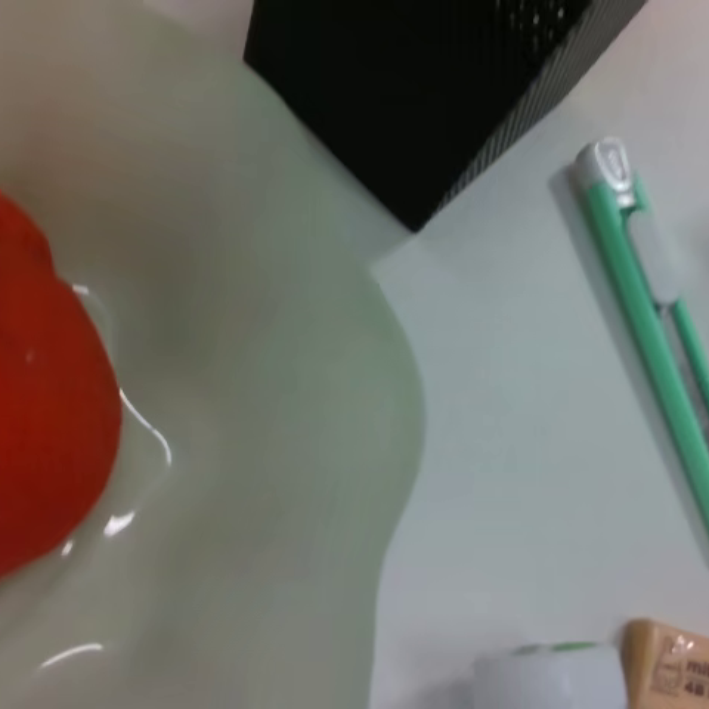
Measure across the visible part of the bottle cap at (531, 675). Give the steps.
Physical size ~ 3.3 cm
Edges: (471, 675), (622, 675)
Size in pixels = 622 - 471 = 151 px
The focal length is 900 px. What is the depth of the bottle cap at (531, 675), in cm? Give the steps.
Distance from the camera = focal length * physical size / size in pixels = 900 * 3.3 / 151 = 19.7 cm
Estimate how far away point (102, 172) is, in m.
0.214
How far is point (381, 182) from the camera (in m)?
0.249
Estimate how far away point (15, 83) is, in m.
0.202
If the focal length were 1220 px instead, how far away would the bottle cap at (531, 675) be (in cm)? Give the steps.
Distance from the camera = focal length * physical size / size in pixels = 1220 * 3.3 / 151 = 26.7 cm
